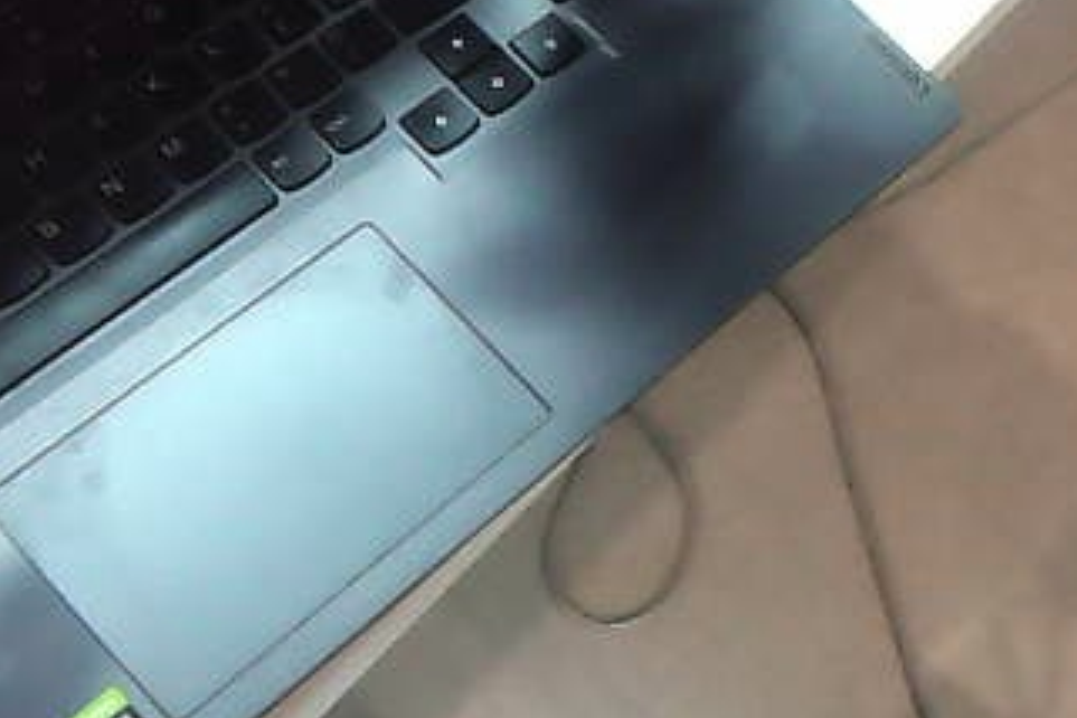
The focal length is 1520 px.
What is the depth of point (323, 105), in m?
0.429
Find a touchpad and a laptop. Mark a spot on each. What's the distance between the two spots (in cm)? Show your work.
Touchpad: pixel (202, 518), depth ≈ 38.3 cm
Laptop: pixel (159, 199), depth ≈ 41.2 cm
Gap in the image plane ≈ 8.7 cm
Depth gap = 41.2 - 38.3 = 2.9 cm
Straight-line distance = √(gap in the image plane² + depth gap²) = √(8.7² + 2.9²) = 9.2 cm
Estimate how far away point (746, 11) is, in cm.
46.3
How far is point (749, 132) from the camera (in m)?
0.447
